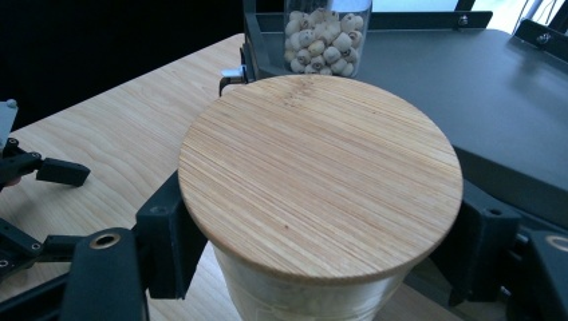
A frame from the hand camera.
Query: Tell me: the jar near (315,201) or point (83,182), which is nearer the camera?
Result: The jar near (315,201)
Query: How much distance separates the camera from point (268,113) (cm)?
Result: 7.0 cm
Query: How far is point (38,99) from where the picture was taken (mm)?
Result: 905 mm
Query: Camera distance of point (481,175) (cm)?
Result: 14.5 cm
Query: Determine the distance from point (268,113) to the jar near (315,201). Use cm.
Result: 2.7 cm
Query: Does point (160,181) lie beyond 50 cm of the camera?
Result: No
